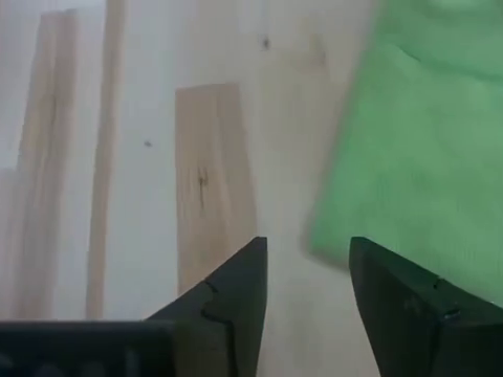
### What's the left-right separation from the fingertips to the green towel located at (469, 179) (mm)?
Maybe 85 mm right.

### Looking down the gripper's axis, how far ahead of the tips is the green towel (mm)?
62 mm.

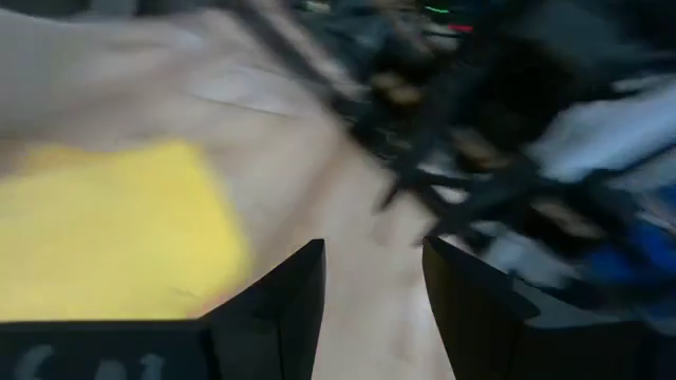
### What's the left-right separation from the fingertips to the yellow towel located at (123, 247) (mm)?
Maybe 147 mm left.

### Looking down the gripper's axis, how far ahead of the tips is the yellow towel located at (123, 247) (mm)?
91 mm.

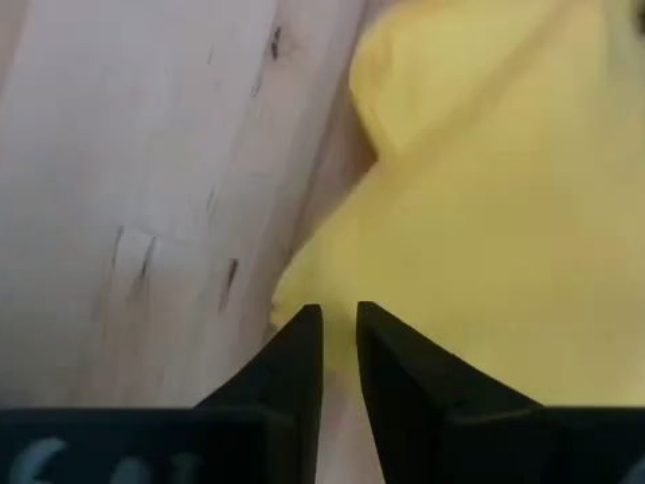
### What's the left-right separation from the fingertips to the yellow towel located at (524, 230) (mm)?
Maybe 65 mm right.

### Looking down the gripper's axis, how far ahead of the tips is the yellow towel (mm)?
40 mm.

